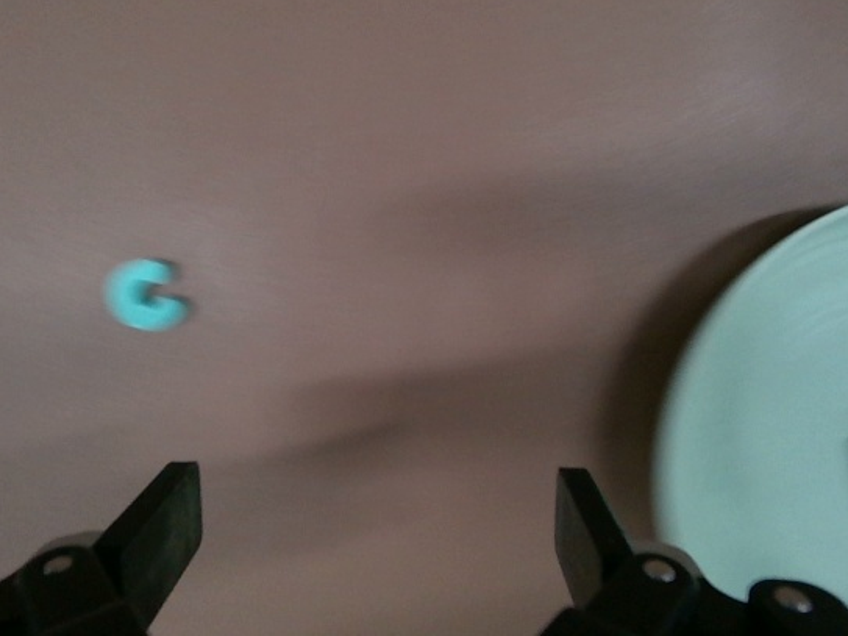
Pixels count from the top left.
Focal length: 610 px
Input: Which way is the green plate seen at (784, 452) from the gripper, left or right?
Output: right
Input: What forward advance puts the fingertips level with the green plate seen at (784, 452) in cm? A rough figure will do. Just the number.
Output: 7
